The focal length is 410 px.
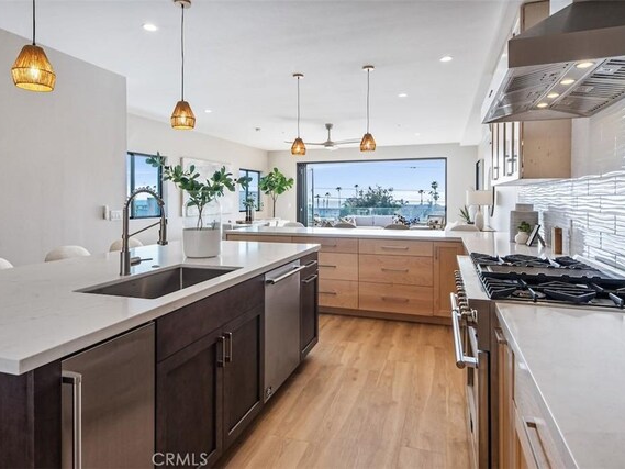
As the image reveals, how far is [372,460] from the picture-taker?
1819 millimetres

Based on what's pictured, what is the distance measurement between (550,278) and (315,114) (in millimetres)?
5406

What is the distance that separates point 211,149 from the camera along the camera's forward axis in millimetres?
8619

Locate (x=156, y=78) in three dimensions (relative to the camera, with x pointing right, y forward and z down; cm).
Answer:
(-178, 459, -178)

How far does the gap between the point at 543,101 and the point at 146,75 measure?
4.04m

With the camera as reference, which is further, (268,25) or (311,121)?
(311,121)

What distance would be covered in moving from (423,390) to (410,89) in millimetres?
3816

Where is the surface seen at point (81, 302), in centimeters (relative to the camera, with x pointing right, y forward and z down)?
(-73, 127, 22)

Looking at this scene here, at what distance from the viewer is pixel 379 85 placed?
4.88m

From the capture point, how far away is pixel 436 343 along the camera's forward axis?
3.35 m

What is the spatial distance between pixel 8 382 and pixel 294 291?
1.69m

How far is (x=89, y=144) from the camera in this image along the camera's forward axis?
13.1 feet

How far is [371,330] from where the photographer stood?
3.69m

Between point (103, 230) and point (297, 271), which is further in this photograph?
point (103, 230)

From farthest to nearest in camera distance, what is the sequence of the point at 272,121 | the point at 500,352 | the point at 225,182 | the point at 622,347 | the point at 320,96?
the point at 272,121 > the point at 320,96 > the point at 225,182 > the point at 500,352 > the point at 622,347

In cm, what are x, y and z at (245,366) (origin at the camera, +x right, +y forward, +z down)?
(-31, 186, 61)

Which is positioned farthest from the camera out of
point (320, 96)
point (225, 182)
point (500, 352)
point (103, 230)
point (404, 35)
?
point (320, 96)

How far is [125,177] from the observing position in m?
4.50

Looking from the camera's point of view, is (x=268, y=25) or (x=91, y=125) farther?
(x=91, y=125)

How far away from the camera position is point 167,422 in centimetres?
129

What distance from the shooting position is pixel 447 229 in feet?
19.4

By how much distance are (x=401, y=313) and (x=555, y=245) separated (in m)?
1.59

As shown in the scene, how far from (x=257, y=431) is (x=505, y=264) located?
59.3 inches
